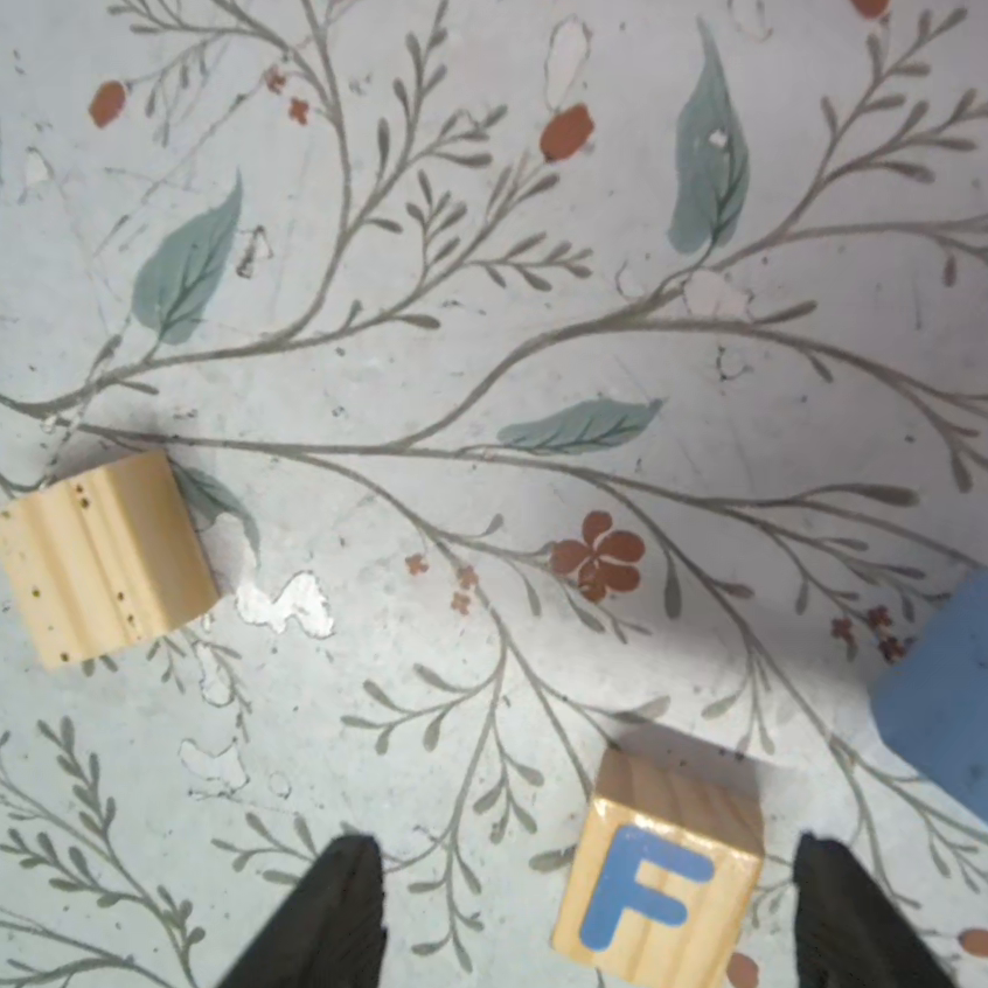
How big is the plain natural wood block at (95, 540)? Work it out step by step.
True size: about 2.9 cm
Endpoints: (72, 479), (135, 642)
Size in the image = sqrt((135 - 72)^2 + (642 - 479)^2) = 175 px
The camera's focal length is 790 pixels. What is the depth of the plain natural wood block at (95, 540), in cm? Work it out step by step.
Distance = focal length * true size / size in the image = 790 * 2.9 / 175 = 13.1 cm
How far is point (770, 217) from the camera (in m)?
0.12
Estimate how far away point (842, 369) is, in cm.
12.7
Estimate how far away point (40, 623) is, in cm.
14.3
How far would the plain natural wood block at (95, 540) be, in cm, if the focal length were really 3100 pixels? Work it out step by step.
Distance = focal length * true size / size in the image = 3100 * 2.9 / 175 = 51.4 cm
